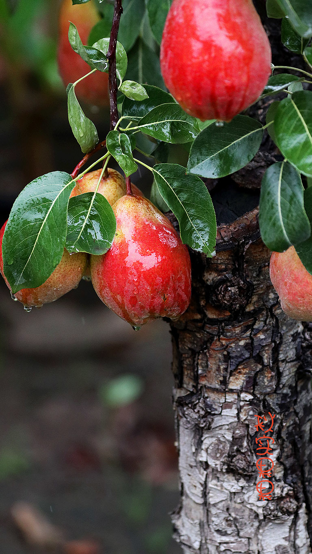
**The surface at (56, 201) to the green leaf seen at (188, 205), how far?**
approx. 8.8 cm

**Could you figure out which of the green leaf seen at (188, 205) and the surface at (239, 333) is farther away?**
the surface at (239, 333)

**How far does the camera sit from the yellow and red pear seen at (143, 265)?**
approx. 55.4 cm

**Compute the norm of the vector from the surface at (189, 204) to the yellow and red pear seen at (143, 265).**
approx. 5.2 cm

